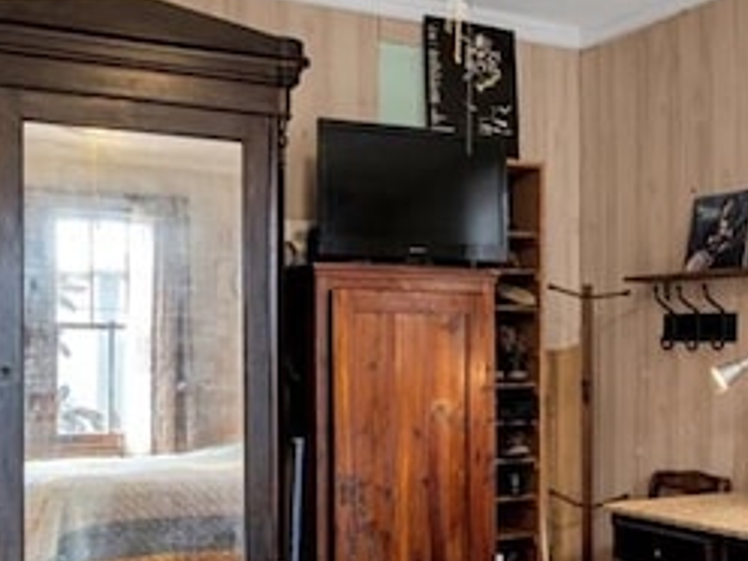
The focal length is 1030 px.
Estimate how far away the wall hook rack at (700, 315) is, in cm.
392.8
